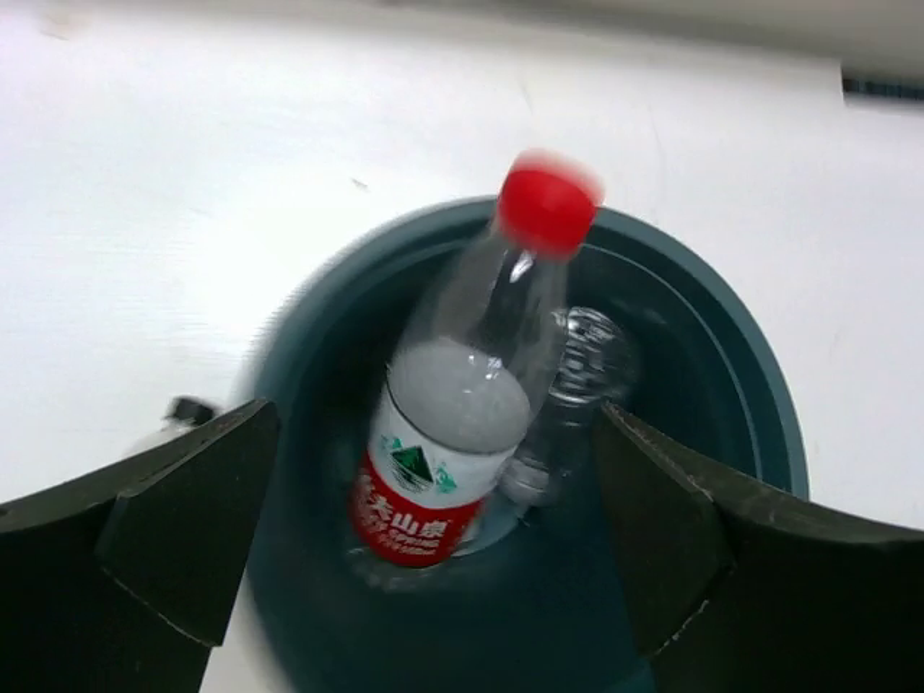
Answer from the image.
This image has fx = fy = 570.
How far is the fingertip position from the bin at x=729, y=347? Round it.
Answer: Close to 15 cm.
